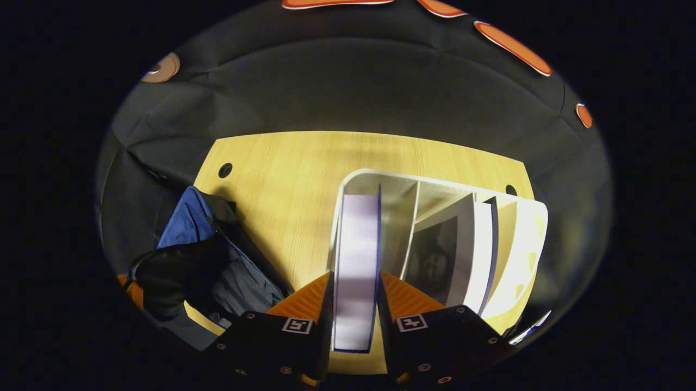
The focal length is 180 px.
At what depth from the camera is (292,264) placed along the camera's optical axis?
0.322 metres

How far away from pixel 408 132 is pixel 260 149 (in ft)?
1.345

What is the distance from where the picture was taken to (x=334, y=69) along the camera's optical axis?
0.664ft

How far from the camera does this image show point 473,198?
0.126 metres

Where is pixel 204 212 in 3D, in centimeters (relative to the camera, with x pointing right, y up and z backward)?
(-28.7, -2.9, -25.8)

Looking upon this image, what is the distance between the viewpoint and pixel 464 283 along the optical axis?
0.346ft

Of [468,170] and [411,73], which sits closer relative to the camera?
[411,73]

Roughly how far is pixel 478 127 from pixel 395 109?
0.678 feet

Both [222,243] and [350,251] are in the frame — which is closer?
[350,251]

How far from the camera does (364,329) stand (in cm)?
11.0

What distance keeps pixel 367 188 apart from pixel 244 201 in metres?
0.325

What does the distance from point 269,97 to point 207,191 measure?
0.360 m

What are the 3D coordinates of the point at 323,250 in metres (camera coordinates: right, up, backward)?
(-0.049, -0.115, -0.329)

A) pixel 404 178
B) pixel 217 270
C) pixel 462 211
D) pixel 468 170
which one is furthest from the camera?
pixel 468 170

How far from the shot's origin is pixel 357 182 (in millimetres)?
203

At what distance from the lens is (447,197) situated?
0.709 ft

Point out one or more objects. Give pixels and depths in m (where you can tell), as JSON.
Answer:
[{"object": "book", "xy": [356, 260], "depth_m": 0.137}, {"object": "white bookshelf", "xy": [522, 239]}]

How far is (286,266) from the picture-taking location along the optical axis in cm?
32.0
